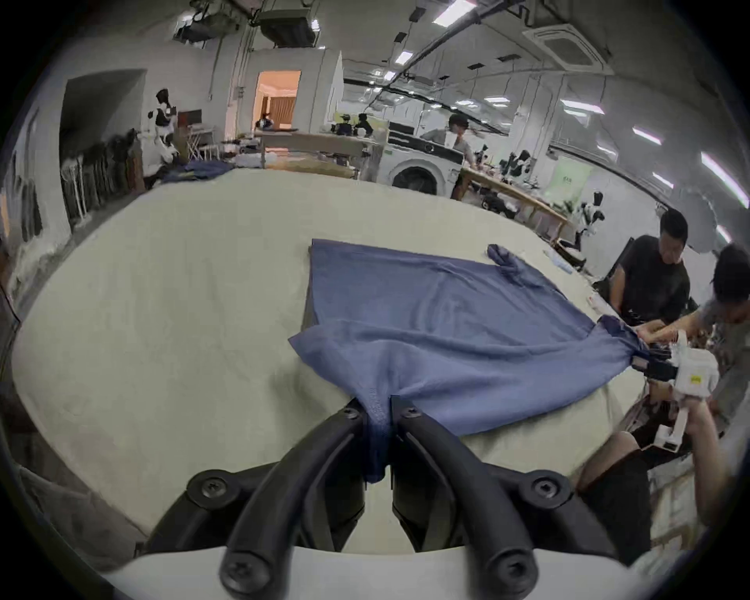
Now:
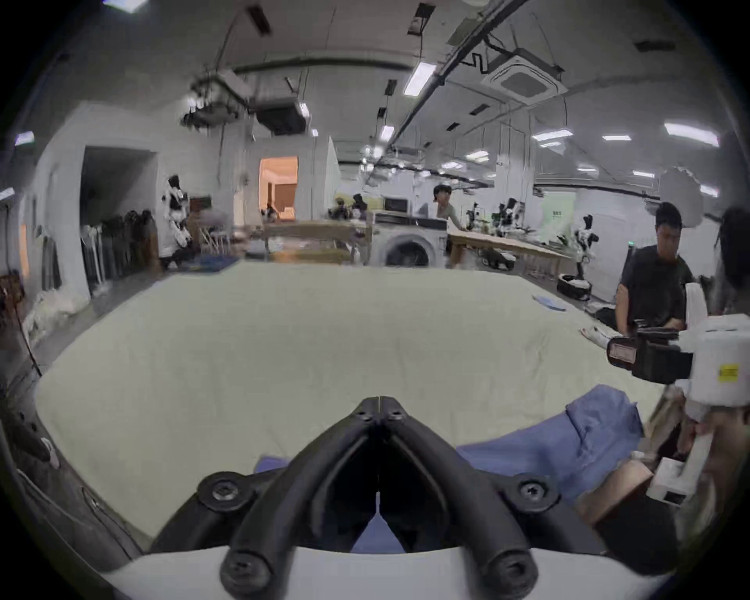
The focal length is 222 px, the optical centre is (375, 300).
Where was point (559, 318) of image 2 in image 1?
[567, 280]
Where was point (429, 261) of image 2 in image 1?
[437, 191]
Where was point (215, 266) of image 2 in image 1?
[205, 173]
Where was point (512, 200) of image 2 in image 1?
[526, 153]
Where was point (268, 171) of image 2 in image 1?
[266, 84]
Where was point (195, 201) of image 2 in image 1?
[184, 115]
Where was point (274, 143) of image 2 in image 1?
[276, 55]
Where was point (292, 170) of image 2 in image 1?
[293, 83]
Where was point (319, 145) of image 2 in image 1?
[326, 61]
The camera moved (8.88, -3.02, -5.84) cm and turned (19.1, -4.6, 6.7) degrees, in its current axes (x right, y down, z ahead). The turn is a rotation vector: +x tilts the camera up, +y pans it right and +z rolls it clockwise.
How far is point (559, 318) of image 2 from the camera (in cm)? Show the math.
In image 1: (567, 280)
Lens distortion: too large to triangulate
Depth ≈ 68.7 cm
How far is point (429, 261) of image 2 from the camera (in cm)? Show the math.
In image 1: (437, 191)
Lens distortion: too large to triangulate
Depth ≈ 171.5 cm
